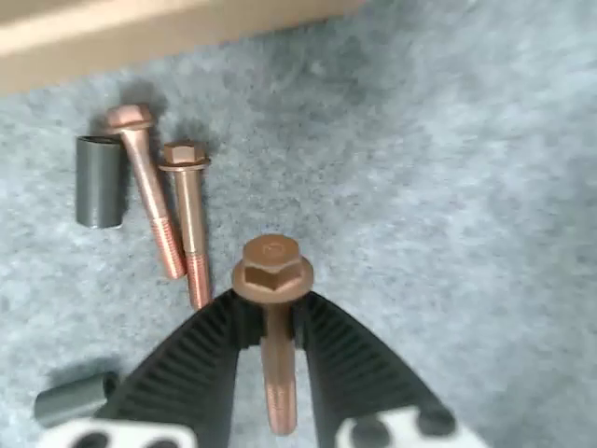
The copper bolt @ [272, 265] is how far from the camera?
Answer: 0.111 m
Let me know the depth of the spot at [250, 63].
Answer: 0.169 m
Find the distance between the grey sleeve @ [100, 180] and the camera.
Answer: 0.163 m
What is the distance between the camera and the spot at [32, 113]?
Answer: 0.169 m
the depth at the spot at [89, 192]?
Answer: 0.164 m
How far is the spot at [407, 15] from me, looking through this camera?
Answer: 0.167 m
Camera distance of the spot at [462, 133]?
Answer: 0.183 m
How far would I have to move to get from the grey sleeve @ [100, 180] to the spot at [462, 133] in a straight line?
Answer: 0.151 m
